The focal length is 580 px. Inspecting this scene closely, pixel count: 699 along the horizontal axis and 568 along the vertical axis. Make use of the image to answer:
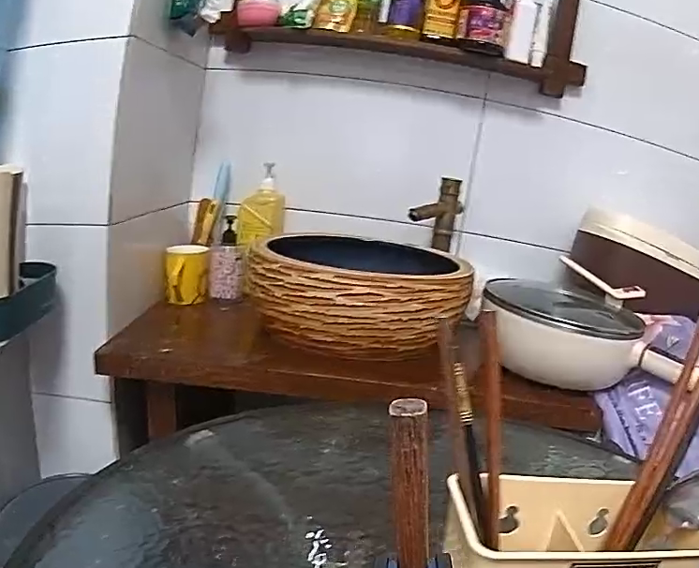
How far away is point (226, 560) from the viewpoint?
411mm

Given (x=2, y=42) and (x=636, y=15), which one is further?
(x=636, y=15)

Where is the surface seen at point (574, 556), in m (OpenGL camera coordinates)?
(0.100, -0.118, -0.220)

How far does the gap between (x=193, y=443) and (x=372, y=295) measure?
342 millimetres

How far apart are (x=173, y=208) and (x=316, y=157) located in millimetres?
310

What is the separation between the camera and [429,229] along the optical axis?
1232 millimetres

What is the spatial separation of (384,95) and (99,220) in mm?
630

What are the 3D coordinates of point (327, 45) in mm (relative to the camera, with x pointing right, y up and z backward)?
(-55, 500, -1126)

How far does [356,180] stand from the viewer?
121.3 cm

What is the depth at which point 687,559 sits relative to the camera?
22.7 cm

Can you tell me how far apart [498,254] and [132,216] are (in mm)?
753

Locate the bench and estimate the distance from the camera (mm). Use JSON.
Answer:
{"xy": [338, 374], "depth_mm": 820}

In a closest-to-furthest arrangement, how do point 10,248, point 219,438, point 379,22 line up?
point 219,438 → point 10,248 → point 379,22

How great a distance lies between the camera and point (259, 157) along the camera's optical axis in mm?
1209

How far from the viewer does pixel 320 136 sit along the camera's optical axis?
119.7cm

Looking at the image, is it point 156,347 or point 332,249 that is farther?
point 332,249

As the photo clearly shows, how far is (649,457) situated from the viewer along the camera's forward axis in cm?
29.2

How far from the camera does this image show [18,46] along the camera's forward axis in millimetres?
781
